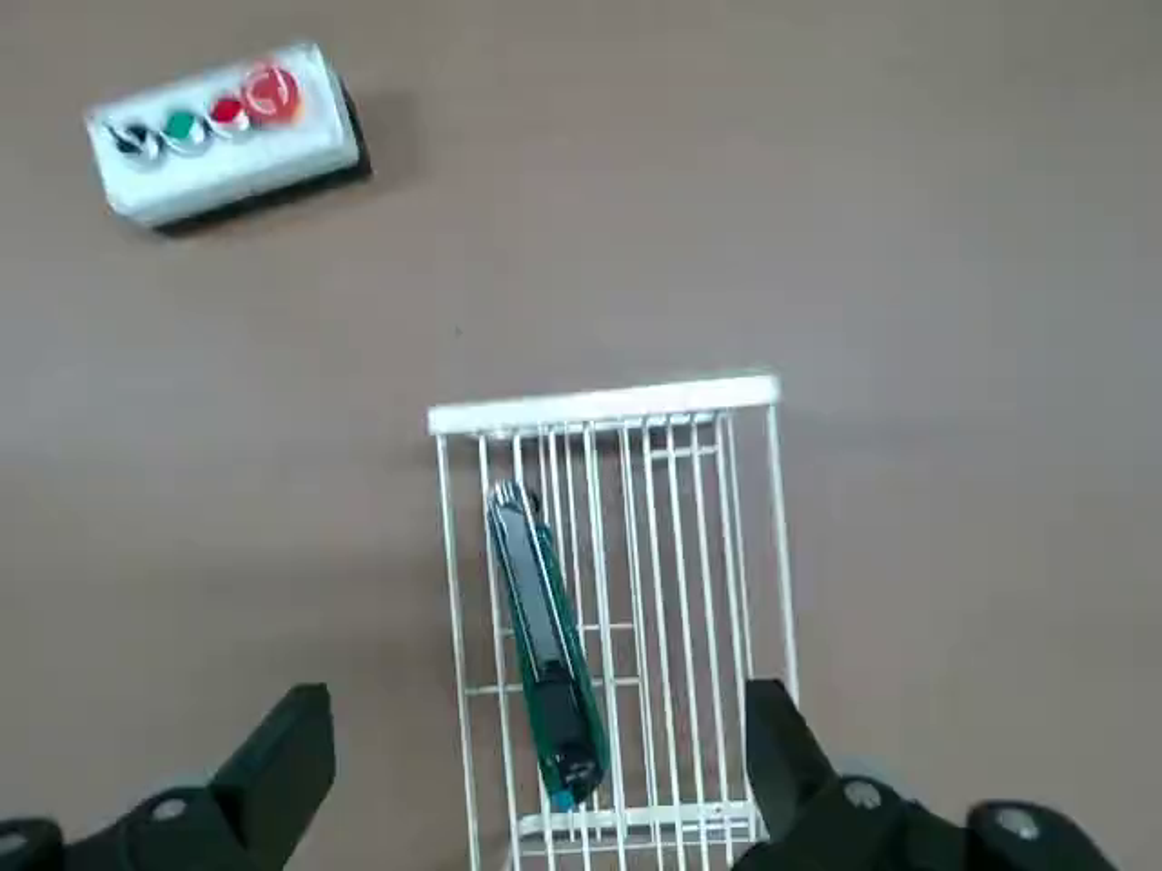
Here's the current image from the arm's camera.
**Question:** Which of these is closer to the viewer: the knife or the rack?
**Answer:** The rack

